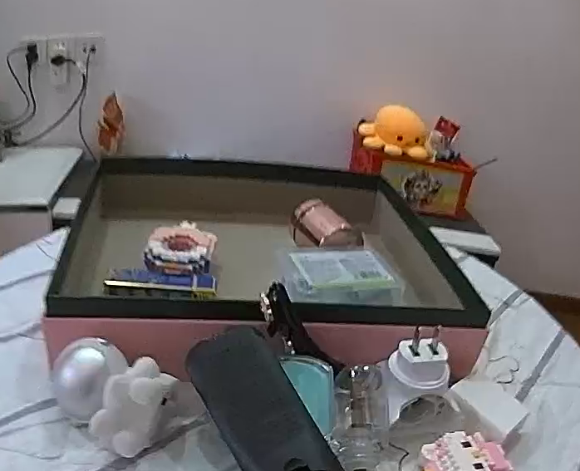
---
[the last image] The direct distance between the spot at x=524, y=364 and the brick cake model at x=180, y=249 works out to 28.7 centimetres.
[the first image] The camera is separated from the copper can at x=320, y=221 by 42.4 centimetres.
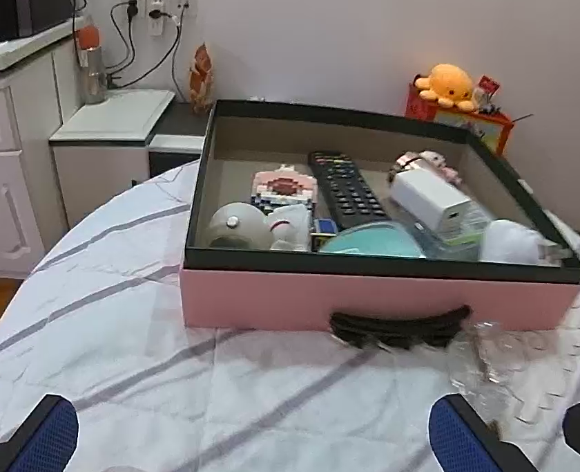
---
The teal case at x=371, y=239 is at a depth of 28.2 centimetres.
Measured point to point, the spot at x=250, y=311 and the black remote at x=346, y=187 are 16.5 centimetres apart.
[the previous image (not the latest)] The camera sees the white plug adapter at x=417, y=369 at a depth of 27.8 centimetres.
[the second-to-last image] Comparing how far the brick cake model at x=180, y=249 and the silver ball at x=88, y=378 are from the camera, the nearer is the silver ball.
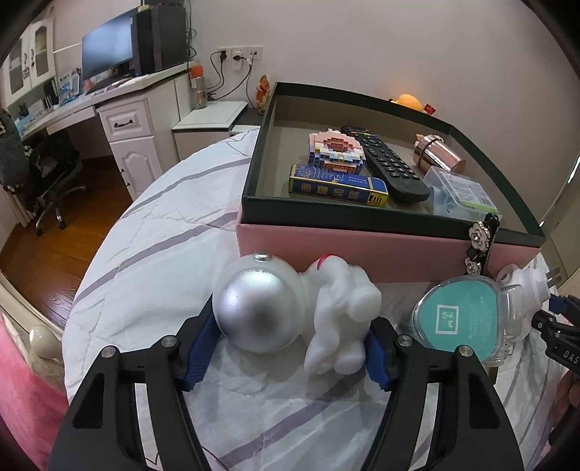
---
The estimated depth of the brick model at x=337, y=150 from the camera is 18.1 centimetres.
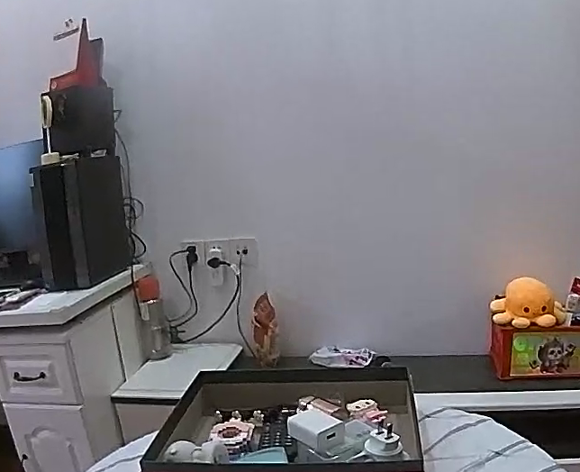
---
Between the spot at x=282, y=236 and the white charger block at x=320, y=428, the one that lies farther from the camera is the spot at x=282, y=236.
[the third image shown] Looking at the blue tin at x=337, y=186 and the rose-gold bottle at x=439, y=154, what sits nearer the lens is the blue tin.
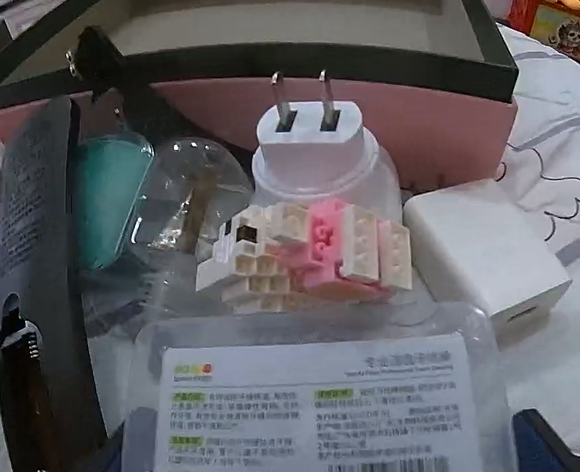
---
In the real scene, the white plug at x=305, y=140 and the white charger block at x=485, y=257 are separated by 6.4 centimetres, point to point.
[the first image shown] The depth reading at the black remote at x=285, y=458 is 22.3 centimetres.
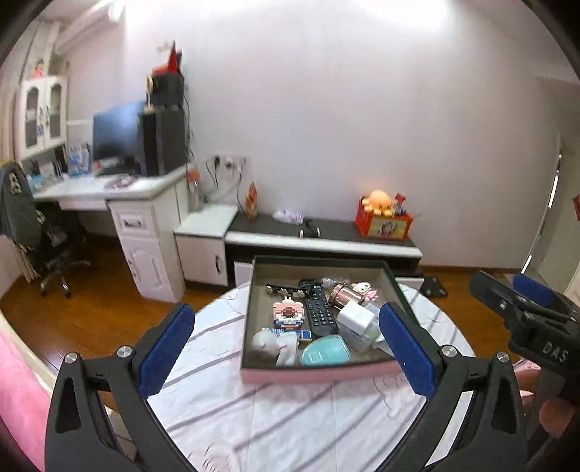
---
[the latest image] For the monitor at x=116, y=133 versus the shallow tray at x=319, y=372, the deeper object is the monitor.
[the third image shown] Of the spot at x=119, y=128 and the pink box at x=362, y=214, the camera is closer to the pink box at x=362, y=214.
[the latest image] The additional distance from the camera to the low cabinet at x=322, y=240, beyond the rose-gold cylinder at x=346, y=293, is 87.2 centimetres.
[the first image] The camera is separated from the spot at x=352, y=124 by 155.3 centimetres.
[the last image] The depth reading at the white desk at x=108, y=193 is 85.7 centimetres.
